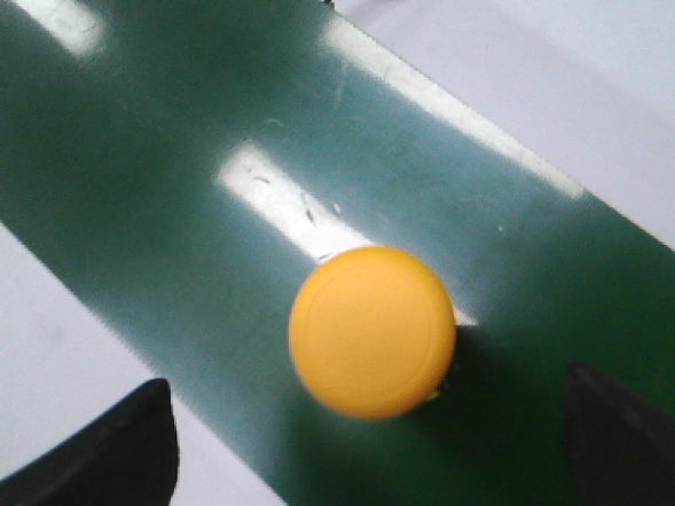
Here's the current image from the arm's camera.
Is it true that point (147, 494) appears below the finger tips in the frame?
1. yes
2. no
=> 1
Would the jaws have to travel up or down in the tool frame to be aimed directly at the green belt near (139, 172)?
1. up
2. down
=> 1
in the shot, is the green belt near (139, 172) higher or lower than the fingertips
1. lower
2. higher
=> 2
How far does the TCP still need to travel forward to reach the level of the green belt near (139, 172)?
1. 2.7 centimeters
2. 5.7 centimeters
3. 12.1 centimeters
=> 3
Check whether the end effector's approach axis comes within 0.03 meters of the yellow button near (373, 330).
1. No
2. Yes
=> 2
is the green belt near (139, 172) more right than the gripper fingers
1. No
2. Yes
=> 1
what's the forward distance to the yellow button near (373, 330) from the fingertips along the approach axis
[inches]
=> 0.5 inches
